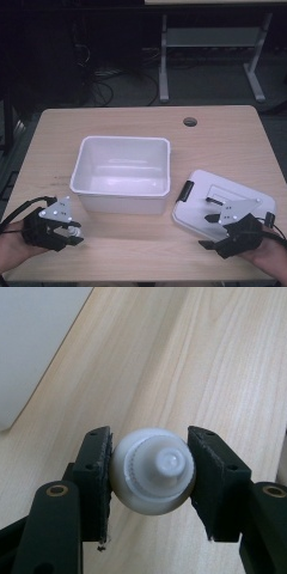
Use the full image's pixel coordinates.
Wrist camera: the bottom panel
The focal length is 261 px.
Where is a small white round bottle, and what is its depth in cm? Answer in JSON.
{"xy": [154, 471], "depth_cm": 7.8}
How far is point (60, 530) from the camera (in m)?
0.056
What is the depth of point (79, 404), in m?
0.180
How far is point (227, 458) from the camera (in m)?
0.079
